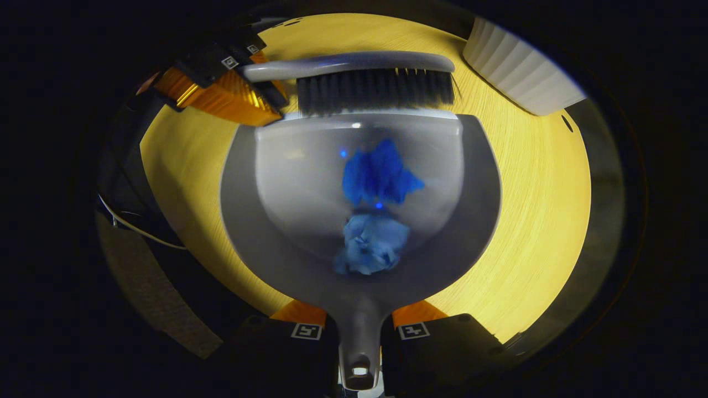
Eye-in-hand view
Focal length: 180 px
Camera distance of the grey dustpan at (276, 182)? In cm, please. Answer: 15.0 centimetres.
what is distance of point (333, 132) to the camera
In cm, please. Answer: It's about 14.5 centimetres away.
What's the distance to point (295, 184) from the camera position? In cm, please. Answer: Somewhere near 14.9 centimetres.
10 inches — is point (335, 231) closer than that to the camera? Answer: Yes.
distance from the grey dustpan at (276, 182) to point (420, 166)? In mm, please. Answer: Close to 129 millimetres.
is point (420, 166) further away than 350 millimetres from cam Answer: No.
